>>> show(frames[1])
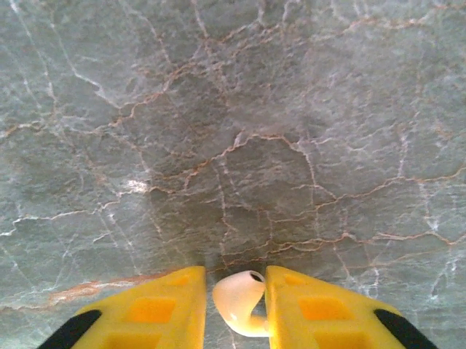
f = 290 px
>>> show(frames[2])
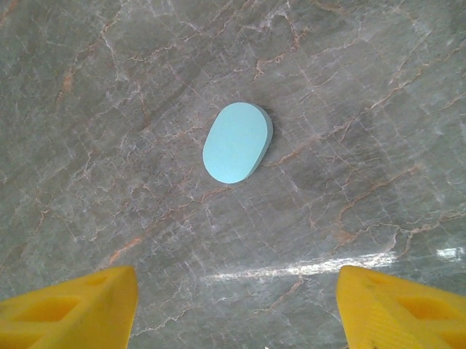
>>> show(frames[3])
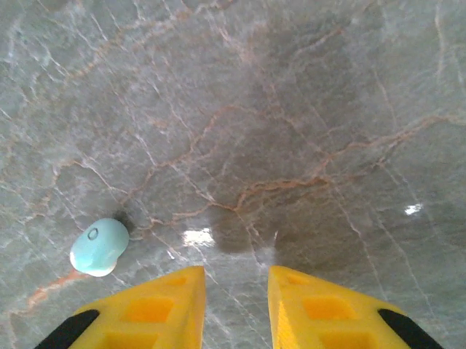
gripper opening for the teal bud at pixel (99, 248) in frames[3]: 0.7 inches.
